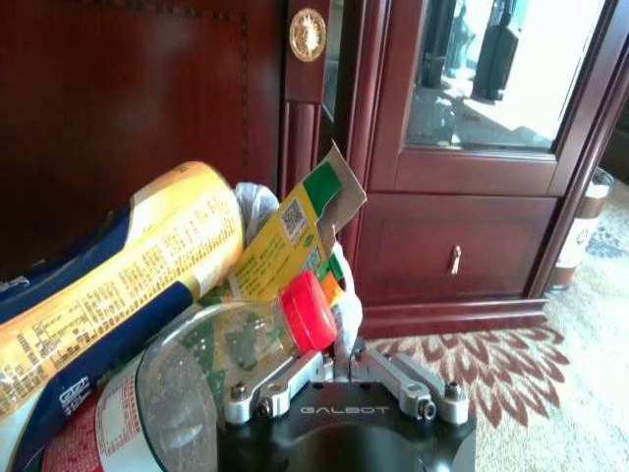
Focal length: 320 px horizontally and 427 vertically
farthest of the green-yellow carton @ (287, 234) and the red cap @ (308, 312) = green-yellow carton
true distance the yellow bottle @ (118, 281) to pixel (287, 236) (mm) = 102
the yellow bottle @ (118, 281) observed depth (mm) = 175
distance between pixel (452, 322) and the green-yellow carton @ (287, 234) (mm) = 702
